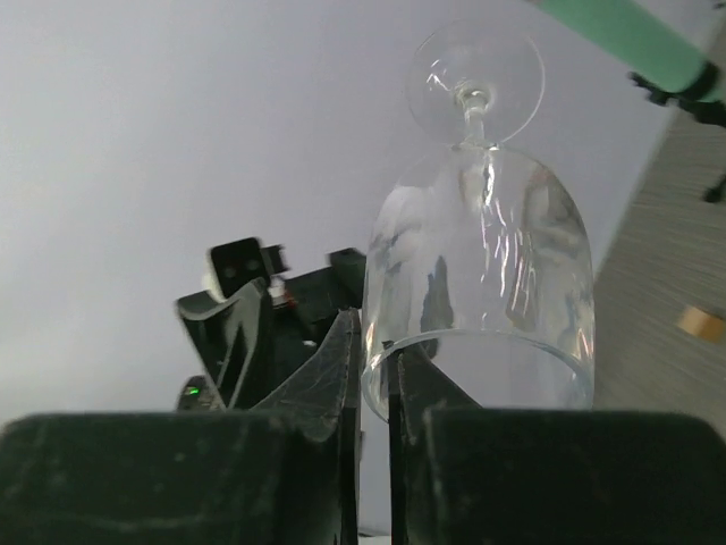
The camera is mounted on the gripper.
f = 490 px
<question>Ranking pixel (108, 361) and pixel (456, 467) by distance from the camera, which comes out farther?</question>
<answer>pixel (108, 361)</answer>
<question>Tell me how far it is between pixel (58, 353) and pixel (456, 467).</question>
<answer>86.3 cm</answer>
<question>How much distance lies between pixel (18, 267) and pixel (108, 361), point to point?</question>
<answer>18.1 cm</answer>
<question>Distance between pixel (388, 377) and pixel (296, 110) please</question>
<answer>64.3 cm</answer>
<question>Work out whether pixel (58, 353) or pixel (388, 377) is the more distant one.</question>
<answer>pixel (58, 353)</answer>
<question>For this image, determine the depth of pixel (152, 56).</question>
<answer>65.6 cm</answer>
